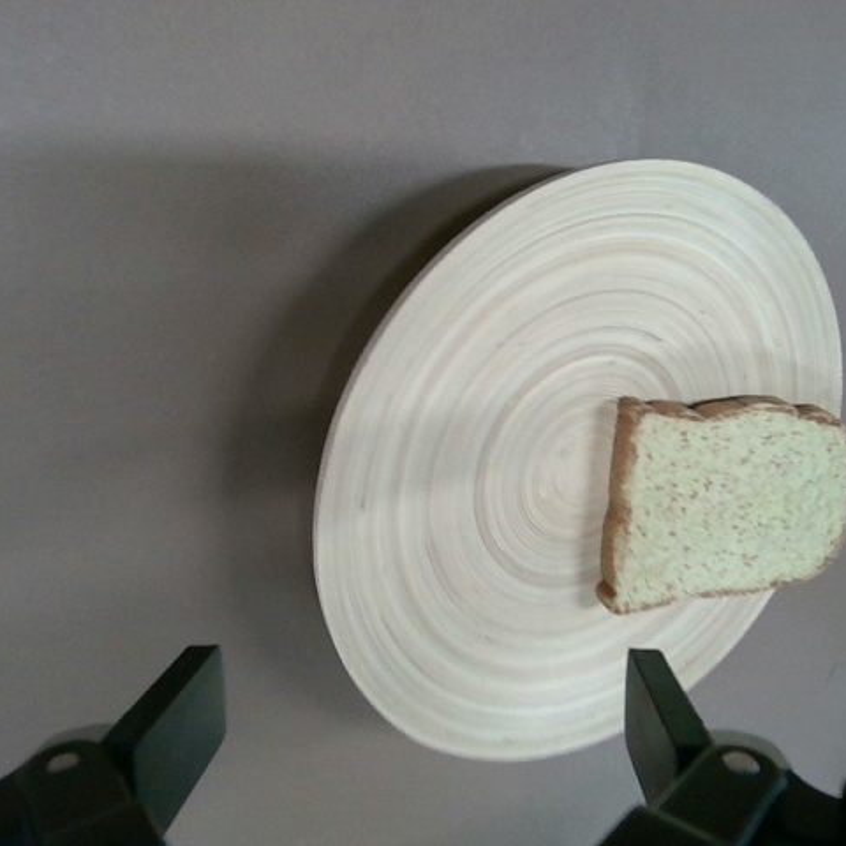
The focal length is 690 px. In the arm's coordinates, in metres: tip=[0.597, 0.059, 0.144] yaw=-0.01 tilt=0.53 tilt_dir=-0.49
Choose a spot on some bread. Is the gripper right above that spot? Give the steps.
Bread: pixel (734, 489)
Spot straight below the gripper: (279, 478)
Offset right in the image ≈ 0.230 m
Offset up in the image ≈ -0.039 m
Image right, in the arm's axes = (cos(yaw), sin(yaw)) = (cos(-0.01), sin(-0.01)) = (1.000, -0.010)
Image up, in the arm's axes = (-sin(yaw), cos(yaw)) = (0.010, 1.000)
Move = offset right × image right + offset up × image up = 0.230 × (1.000, -0.010) + (-0.039) × (0.010, 1.000) = (0.230, -0.041) m
New position = tip + move = (0.597, 0.059) + (0.230, -0.041) = (0.827, 0.018) m
Distance to move = √(0.230² + (-0.041)²) = 0.234 m
Lined up (within 0.02 m)? 0.234 ≥ 0.02, so no
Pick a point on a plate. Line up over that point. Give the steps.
Plate: pixel (656, 281)
Spot straight below the gripper: (279, 478)
Offset right in the image ≈ 0.179 m
Offset up in the image ≈ 0.074 m
Image right, in the arm's axes = (cos(yaw), sin(yaw)) = (cos(-0.01), sin(-0.01)) = (1.000, -0.010)
Image up, in the arm's axes = (-sin(yaw), cos(yaw)) = (0.010, 1.000)
Move = offset right × image right + offset up × image up = 0.179 × (1.000, -0.010) + 0.074 × (0.010, 1.000) = (0.180, 0.072) m
New position = tip + move = (0.597, 0.059) + (0.180, 0.072) = (0.777, 0.131) m
Distance to move = √(0.180² + 0.072²) = 0.194 m
Lined up before the move (within 0.02 m)? 0.194 ≥ 0.02, so no
